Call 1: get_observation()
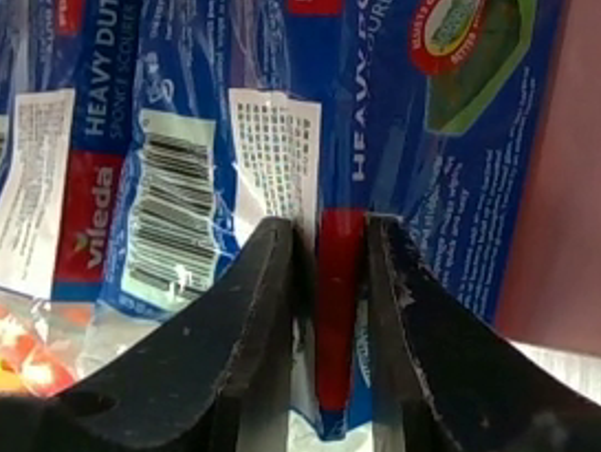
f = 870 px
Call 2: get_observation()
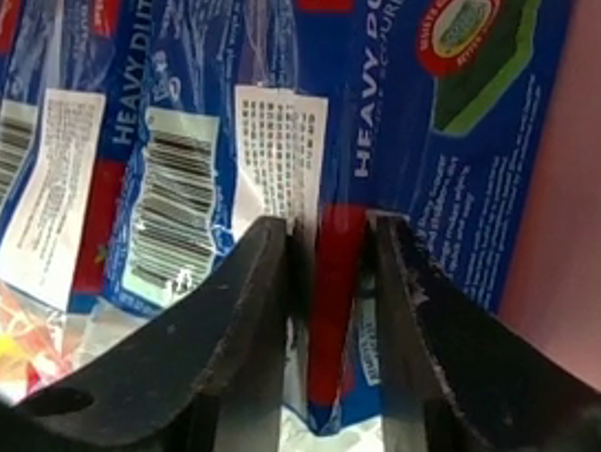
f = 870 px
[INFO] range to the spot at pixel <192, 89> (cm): 16.9
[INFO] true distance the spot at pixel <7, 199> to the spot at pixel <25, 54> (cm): 4.4
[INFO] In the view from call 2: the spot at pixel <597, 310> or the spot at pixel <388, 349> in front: spot at pixel <388, 349>
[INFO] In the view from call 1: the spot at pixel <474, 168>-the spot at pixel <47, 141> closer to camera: spot at pixel <474, 168>
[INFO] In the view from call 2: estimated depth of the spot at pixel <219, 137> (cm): 15.9
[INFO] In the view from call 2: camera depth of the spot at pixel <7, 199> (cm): 22.8
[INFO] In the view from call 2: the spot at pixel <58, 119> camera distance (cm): 21.7
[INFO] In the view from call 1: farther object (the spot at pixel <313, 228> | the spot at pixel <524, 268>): spot at pixel <524, 268>
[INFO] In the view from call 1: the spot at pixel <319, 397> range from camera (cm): 13.6
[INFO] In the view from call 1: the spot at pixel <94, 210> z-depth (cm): 20.7
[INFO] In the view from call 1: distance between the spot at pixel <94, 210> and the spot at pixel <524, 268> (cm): 10.0
